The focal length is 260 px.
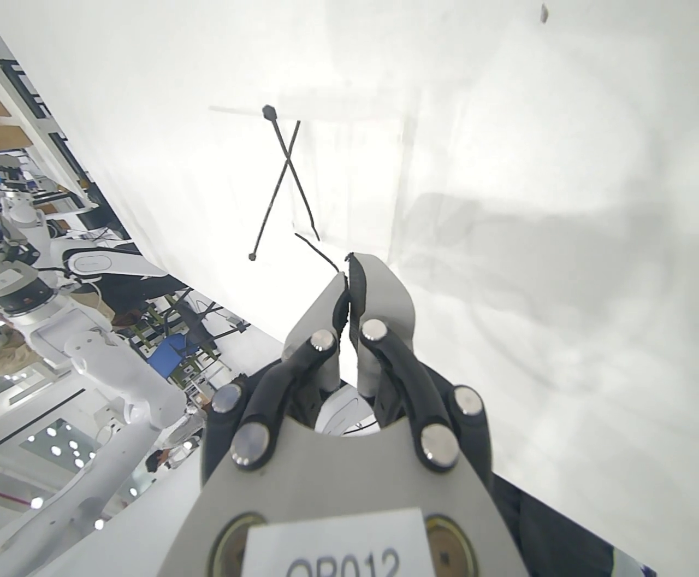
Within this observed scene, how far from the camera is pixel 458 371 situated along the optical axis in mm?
177

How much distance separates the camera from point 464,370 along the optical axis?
173mm

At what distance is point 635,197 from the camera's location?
0.085m

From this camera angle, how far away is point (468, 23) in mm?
87

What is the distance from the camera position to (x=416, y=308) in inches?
6.72

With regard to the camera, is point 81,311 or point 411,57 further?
point 81,311

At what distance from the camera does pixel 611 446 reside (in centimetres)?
13.5

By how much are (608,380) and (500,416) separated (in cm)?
7.5

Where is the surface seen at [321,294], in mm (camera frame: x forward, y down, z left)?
(108, 8, 14)

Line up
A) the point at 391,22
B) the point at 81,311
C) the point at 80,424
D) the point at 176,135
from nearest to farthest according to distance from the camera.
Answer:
the point at 391,22 < the point at 176,135 < the point at 81,311 < the point at 80,424

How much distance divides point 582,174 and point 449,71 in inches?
2.48

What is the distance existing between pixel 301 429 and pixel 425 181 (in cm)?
11.7

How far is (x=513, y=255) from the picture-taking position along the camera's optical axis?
0.386 feet

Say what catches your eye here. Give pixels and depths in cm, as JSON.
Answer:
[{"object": "thin pale sheet", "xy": [355, 163], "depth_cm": 14.2}]

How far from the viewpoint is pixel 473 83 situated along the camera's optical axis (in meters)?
0.095

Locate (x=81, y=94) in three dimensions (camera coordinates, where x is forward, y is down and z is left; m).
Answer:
(0.324, -0.245, 0.372)

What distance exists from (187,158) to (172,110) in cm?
4.2

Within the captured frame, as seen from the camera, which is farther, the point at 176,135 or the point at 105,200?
the point at 105,200
